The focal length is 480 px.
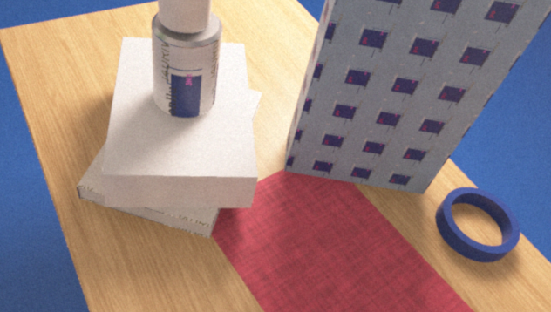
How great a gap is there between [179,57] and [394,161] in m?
0.296

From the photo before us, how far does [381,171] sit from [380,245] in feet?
0.309

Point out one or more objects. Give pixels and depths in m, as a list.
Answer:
- can [186,68]: 0.488 m
- box [408,59]: 0.484 m

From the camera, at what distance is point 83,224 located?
0.537 meters

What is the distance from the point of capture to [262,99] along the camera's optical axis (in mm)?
716

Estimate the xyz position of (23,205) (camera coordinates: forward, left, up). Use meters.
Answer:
(1.194, 0.644, -0.126)

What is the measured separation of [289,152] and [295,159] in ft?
0.046

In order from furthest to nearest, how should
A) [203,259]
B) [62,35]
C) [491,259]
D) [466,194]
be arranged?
[62,35]
[466,194]
[491,259]
[203,259]

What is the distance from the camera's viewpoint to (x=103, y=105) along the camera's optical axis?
2.152ft

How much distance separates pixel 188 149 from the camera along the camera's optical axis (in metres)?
0.522

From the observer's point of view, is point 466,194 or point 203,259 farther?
point 466,194

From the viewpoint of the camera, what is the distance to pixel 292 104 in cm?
72.1

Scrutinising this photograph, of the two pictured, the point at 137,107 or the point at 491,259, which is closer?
the point at 137,107

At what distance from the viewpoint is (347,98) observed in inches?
20.85

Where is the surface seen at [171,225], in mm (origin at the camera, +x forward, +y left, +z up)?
(555, 122, -81)

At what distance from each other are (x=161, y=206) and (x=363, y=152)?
0.251 m

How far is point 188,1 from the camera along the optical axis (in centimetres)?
44.1

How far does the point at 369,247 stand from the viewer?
1.913ft
